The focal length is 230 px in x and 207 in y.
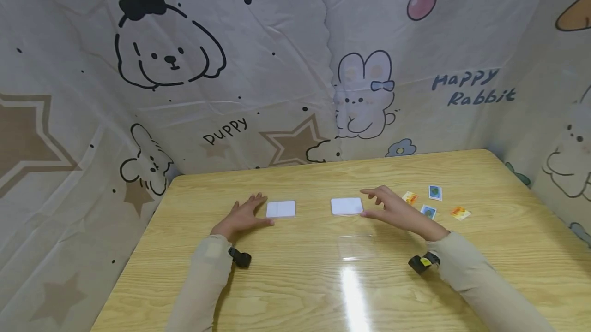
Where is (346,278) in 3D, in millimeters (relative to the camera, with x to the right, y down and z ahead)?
(104, 255, 464)

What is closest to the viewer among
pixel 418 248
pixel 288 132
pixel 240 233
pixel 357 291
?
pixel 357 291

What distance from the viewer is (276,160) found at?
718mm

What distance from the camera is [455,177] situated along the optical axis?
618mm

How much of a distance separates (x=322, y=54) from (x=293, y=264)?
0.511 meters

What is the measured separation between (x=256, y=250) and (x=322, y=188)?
25.2cm

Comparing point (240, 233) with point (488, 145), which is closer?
point (240, 233)

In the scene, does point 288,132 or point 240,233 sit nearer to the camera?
point 240,233

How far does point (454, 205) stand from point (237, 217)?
0.529m

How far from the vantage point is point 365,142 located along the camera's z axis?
2.184 ft

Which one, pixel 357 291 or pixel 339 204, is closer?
pixel 357 291

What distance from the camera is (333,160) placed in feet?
2.371

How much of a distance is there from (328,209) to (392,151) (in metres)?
0.291

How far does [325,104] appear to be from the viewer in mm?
569

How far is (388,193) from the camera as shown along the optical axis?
0.477 metres

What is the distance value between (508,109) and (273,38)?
0.614 m

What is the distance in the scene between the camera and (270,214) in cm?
59.9

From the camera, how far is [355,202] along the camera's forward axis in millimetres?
588

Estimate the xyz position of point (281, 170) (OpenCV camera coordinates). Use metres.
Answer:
(-0.045, 0.014, 0.724)

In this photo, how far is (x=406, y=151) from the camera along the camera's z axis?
0.694 meters

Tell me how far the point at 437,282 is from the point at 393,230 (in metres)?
0.132

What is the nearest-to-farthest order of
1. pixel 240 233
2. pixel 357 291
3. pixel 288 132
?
pixel 357 291
pixel 240 233
pixel 288 132

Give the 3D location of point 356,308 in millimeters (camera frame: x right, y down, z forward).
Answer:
(113, 294, 424)
